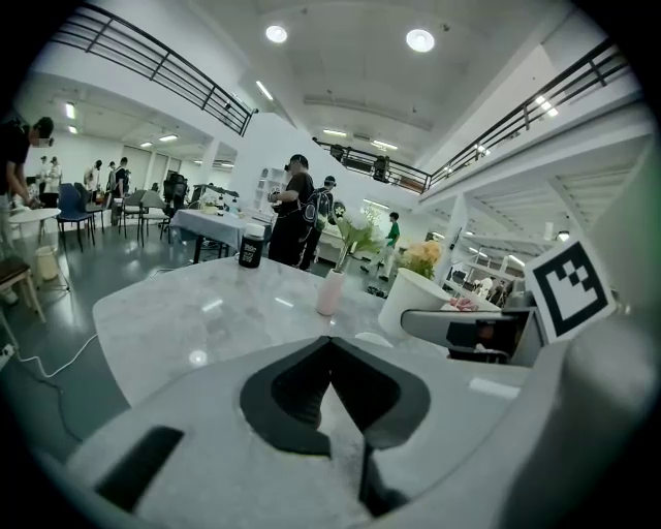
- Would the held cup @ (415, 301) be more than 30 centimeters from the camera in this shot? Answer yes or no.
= no
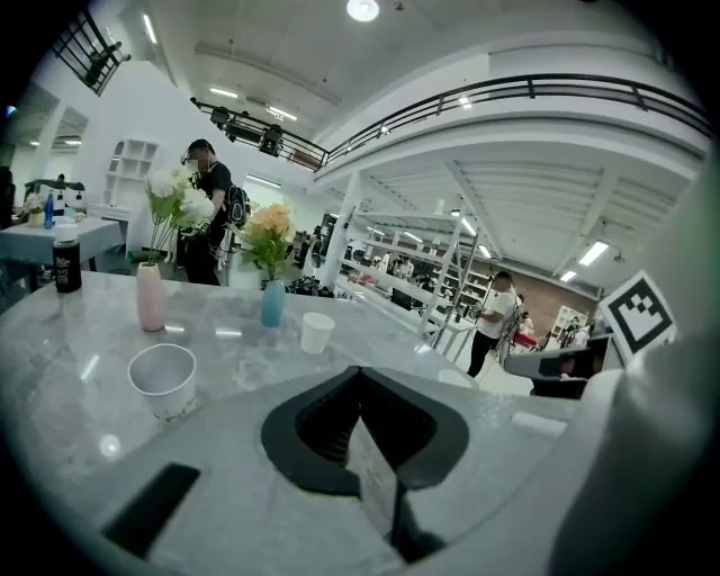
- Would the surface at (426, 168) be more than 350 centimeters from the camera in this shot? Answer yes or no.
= no
